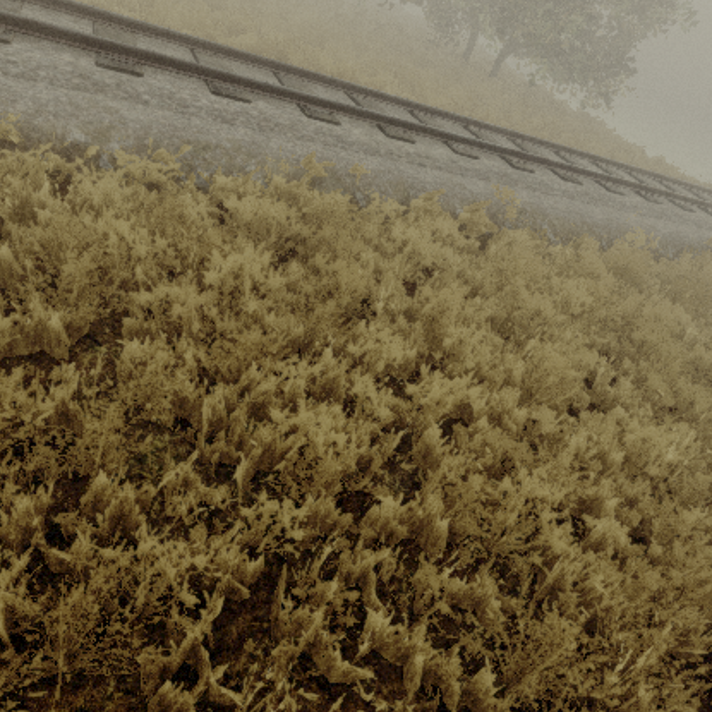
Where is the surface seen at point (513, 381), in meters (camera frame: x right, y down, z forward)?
(1.50, 0.22, 5.14)

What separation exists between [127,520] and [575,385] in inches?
156

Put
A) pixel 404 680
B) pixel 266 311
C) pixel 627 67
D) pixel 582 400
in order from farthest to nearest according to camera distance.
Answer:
pixel 627 67, pixel 582 400, pixel 266 311, pixel 404 680

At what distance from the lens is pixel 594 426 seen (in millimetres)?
4838

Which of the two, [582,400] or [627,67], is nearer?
[582,400]

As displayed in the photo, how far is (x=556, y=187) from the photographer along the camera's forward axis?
10.1 meters

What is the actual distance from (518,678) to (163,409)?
273 cm

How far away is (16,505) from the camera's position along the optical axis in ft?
9.08

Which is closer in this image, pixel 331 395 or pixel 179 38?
pixel 331 395

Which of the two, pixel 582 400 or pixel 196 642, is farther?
pixel 582 400

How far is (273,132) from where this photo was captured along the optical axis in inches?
290

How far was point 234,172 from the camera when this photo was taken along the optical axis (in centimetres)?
645

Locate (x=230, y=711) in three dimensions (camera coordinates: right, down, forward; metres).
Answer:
(-0.57, 1.63, 2.78)

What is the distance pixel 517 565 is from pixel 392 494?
3.22 ft

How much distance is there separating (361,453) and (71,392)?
1853 millimetres

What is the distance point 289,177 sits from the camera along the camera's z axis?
6.76 m

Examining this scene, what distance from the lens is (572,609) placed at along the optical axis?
336 cm

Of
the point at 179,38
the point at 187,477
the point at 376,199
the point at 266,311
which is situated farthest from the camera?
the point at 179,38

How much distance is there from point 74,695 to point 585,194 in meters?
10.8

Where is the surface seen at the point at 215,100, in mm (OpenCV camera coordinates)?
(-1863, -3435, 7186)

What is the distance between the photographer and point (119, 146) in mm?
5888

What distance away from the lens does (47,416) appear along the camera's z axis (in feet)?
10.3

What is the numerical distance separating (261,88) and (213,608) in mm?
7221
